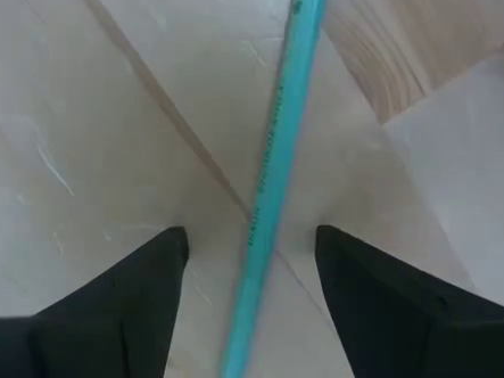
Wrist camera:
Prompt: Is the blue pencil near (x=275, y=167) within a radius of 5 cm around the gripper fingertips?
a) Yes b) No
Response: a)

